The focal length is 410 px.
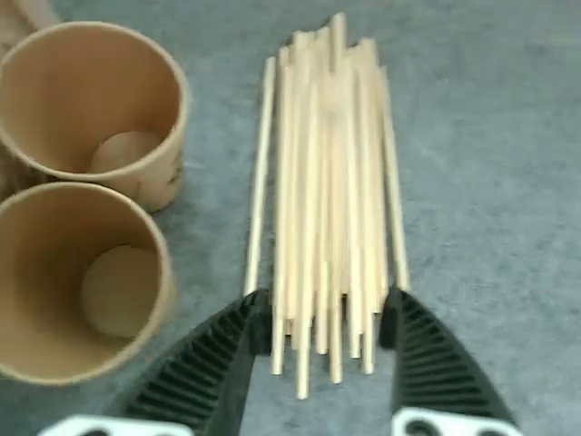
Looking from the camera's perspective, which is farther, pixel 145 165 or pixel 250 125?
pixel 250 125

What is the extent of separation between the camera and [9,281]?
6.32 inches

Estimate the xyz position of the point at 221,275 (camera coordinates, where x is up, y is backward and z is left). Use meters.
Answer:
(-0.033, -0.233, 0.045)

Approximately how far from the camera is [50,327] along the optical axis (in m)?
0.179

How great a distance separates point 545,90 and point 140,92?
27.2cm

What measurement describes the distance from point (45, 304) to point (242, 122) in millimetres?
147

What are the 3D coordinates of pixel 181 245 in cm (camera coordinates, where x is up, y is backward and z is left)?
(-1.6, -23.5, 6.9)

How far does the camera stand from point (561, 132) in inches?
11.30

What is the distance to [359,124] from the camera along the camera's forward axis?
26.9 cm

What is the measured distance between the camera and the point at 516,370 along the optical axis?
0.245 meters

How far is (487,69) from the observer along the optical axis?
0.293 metres

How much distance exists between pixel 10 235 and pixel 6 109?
0.054m

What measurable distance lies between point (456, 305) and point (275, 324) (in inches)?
4.34

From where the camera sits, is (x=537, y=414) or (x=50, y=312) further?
(x=537, y=414)

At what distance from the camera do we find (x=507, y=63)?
29.6cm

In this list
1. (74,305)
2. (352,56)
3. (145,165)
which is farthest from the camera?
(352,56)

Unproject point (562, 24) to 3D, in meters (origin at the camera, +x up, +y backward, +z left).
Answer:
(0.149, -0.312, -0.200)

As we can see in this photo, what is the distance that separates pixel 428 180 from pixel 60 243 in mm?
211

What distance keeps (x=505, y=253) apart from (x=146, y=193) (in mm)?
216

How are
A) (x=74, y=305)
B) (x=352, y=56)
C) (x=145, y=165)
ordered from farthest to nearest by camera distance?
(x=352, y=56) → (x=74, y=305) → (x=145, y=165)

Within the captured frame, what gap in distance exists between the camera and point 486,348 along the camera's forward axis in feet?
0.805

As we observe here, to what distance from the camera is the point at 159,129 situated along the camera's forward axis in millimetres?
244

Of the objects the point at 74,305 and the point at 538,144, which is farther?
the point at 538,144
